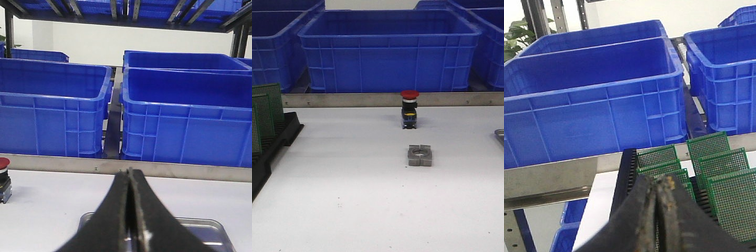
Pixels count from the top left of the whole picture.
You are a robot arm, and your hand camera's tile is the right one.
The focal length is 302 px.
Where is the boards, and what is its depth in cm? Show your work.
Location: (741, 201)
Opposite edges: (732, 172), (750, 239)
Size in the image = sqrt((750 - 732)^2 + (239 - 172)^2) = 69 px
Physical size: about 7.5 cm
Depth = focal length * physical size / size in the image = 302 * 7.5 / 69 = 32.8 cm
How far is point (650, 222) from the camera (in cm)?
9.5
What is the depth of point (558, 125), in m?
0.571
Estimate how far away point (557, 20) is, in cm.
152.9
